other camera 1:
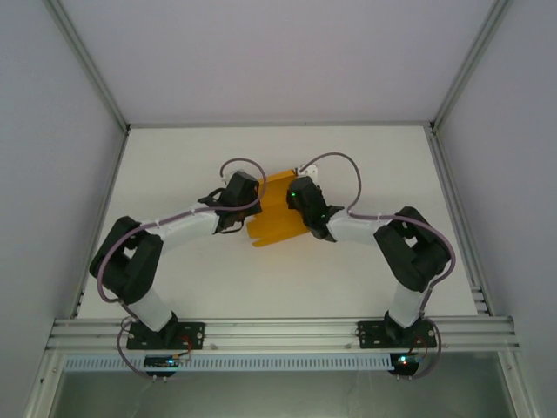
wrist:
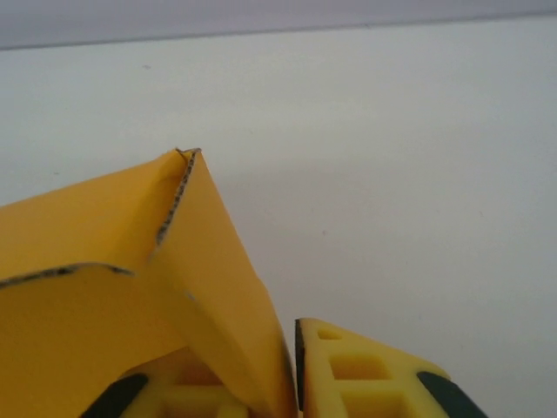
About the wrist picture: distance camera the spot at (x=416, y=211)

218 millimeters

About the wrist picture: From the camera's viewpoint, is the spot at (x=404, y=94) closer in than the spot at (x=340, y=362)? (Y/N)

N

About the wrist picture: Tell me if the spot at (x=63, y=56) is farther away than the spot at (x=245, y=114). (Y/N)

Y

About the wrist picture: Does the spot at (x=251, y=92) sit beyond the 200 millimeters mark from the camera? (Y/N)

Y

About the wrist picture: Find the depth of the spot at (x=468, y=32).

325 millimeters

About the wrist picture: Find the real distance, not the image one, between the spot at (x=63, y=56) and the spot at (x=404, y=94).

389 millimeters

